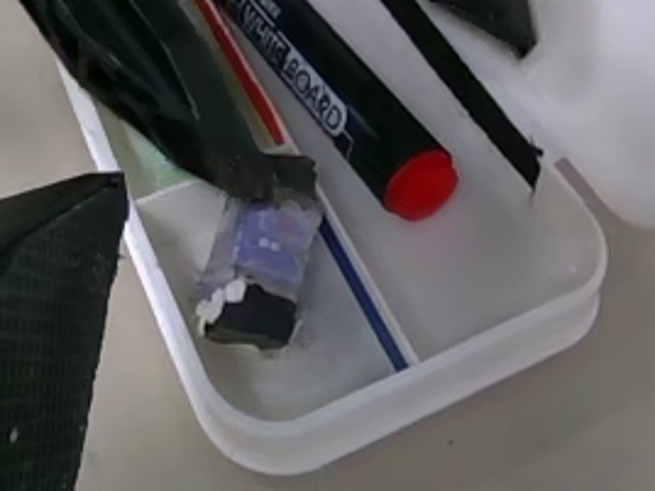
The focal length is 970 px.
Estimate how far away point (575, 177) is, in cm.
21.6
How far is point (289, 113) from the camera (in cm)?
23.2
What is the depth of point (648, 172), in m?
0.185
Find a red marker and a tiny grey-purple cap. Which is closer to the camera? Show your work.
Red marker: at (321, 91), depth ≈ 21.7 cm
Tiny grey-purple cap: at (257, 269), depth ≈ 18.2 cm
Compare the depths: 18.2 < 21.7
Closer: tiny grey-purple cap
